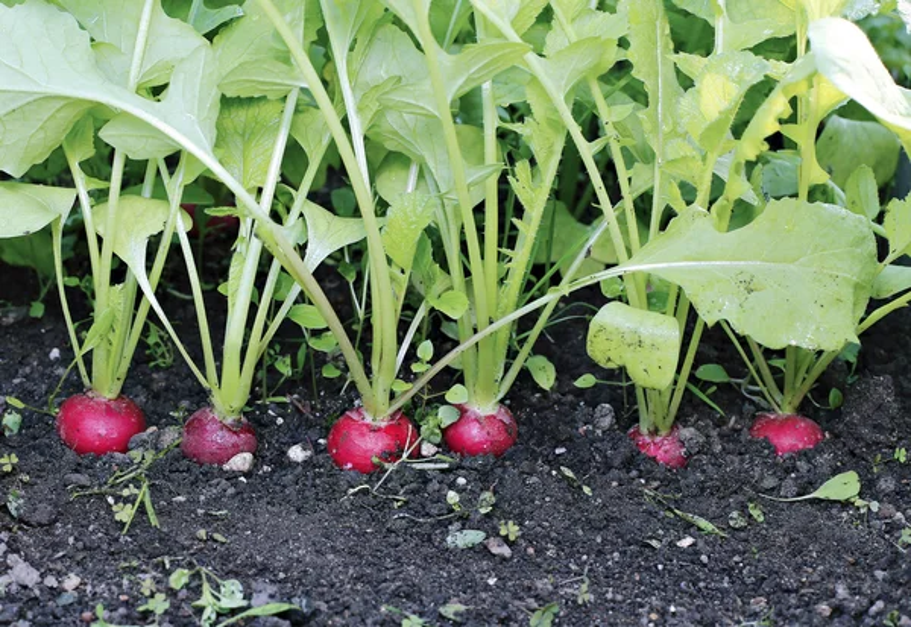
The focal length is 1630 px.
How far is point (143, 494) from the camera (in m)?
0.536
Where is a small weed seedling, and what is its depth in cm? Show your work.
Position in the image: (129, 489)
Edges: (114, 518), (178, 441)
Size in pixels = √((178 - 114)² + (518 - 441)²) = 100 px
True size ≈ 3.3 cm
Distance from the camera = focal length · true size / size in pixels = 1630 · 3.3 / 100 = 53.8 cm
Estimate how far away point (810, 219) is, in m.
0.510
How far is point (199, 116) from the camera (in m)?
0.543
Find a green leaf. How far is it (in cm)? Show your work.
Position in the image: (775, 272)
Edges: (635, 257), (872, 281)
Size in pixels = √((872 - 635)² + (281 - 257)²) = 238 px
True size ≈ 7.4 cm
Distance from the camera = focal length · true size / size in pixels = 1630 · 7.4 / 238 = 50.7 cm
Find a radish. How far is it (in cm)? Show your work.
Position in the image: (369, 441)
Edges: (327, 445), (416, 433)
Size in pixels = √((416 - 327)² + (445 - 433)²) = 90 px
True size ≈ 3.1 cm
Distance from the camera = focal length · true size / size in pixels = 1630 · 3.1 / 90 = 56.1 cm
